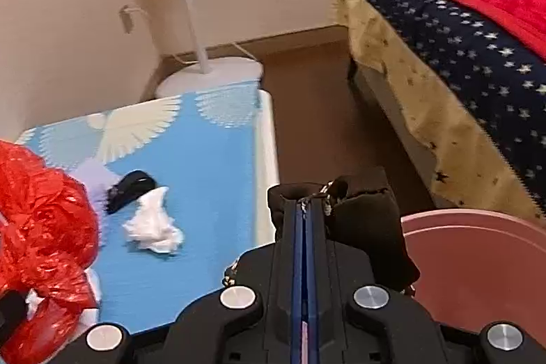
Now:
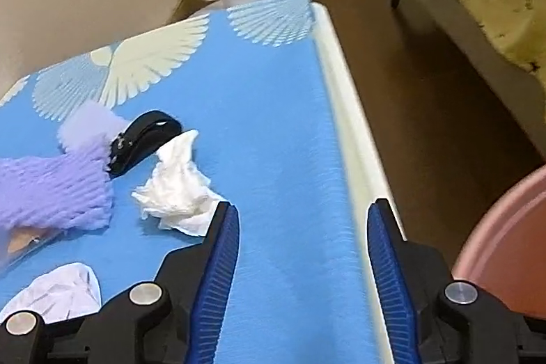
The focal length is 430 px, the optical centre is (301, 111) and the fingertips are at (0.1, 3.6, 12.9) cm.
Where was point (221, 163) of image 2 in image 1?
[181, 209]
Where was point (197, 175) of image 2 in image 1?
[165, 216]
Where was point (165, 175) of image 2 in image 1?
[144, 214]
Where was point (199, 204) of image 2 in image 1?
[165, 233]
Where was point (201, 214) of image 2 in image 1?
[166, 239]
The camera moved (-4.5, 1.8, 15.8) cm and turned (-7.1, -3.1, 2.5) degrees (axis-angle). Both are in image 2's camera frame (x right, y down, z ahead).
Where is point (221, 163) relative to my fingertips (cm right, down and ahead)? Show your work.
In image 1: (181, 209)
Lens distortion: too large to triangulate
Estimated depth ≈ 29.9 cm
Right of the camera ≈ -5.7 cm
Down from the camera ≈ 3.7 cm
From the fingertips = (right, down, depth) − fingertips = (-5.7, 3.7, 29.9) − (0.1, 3.6, 12.9) = (-5.8, 0.1, 17.0) cm
Between the fingers? no
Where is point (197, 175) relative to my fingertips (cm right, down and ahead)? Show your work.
In image 1: (165, 216)
Lens distortion: too large to triangulate
Estimated depth ≈ 27.2 cm
Right of the camera ≈ -6.8 cm
Down from the camera ≈ 4.2 cm
From the fingertips = (right, down, depth) − fingertips = (-6.8, 4.2, 27.2) − (0.1, 3.6, 12.9) = (-6.9, 0.6, 14.3) cm
Between the fingers? no
